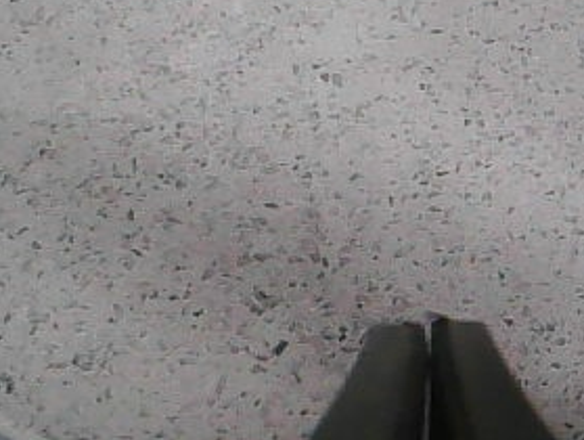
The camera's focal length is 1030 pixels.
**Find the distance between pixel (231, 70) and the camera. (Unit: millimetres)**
285 millimetres.

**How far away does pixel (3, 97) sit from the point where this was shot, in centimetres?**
28.4 centimetres.

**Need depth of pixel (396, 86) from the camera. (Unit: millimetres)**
278 millimetres.

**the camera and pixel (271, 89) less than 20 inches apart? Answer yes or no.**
Yes.

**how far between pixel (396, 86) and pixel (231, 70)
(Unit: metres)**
0.046 metres.

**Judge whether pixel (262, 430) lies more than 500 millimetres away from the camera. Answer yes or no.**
No.

